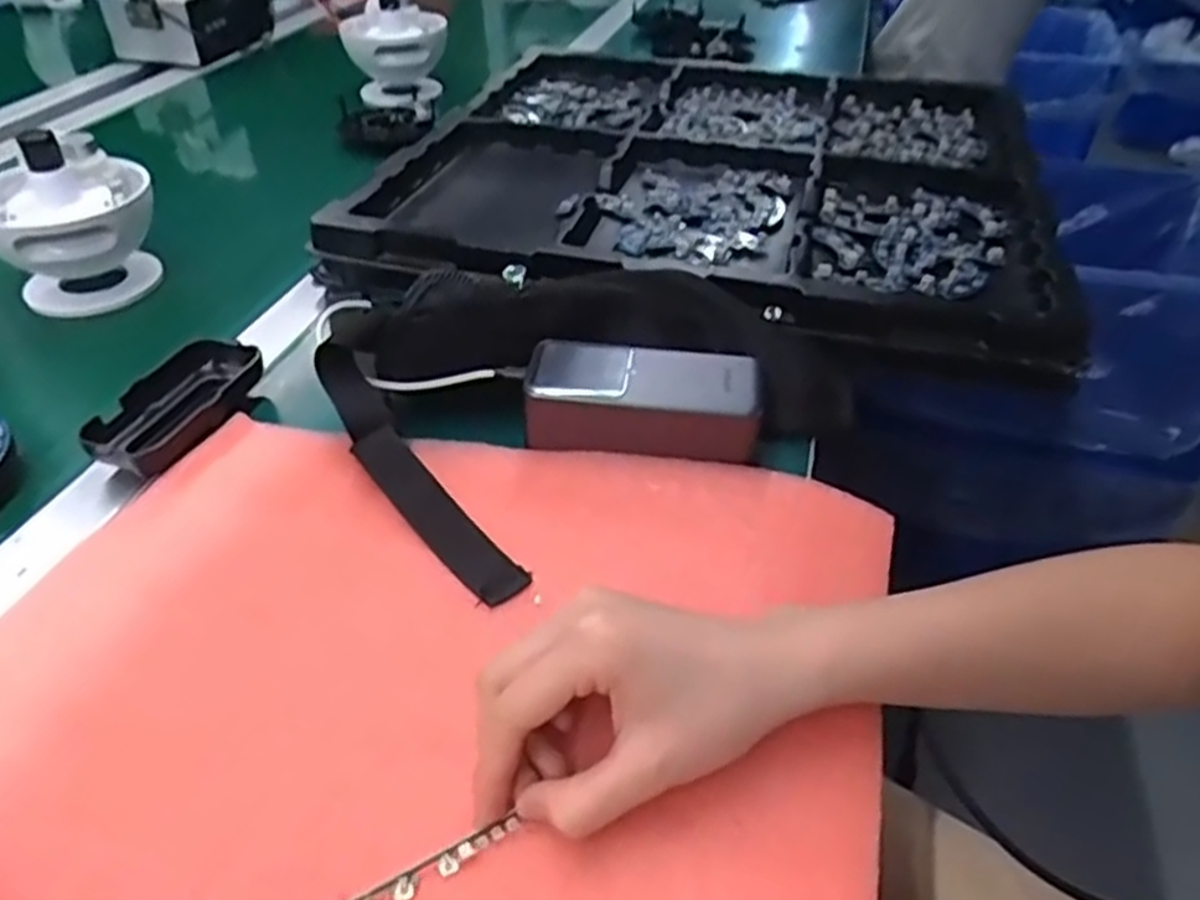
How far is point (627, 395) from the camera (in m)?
0.46
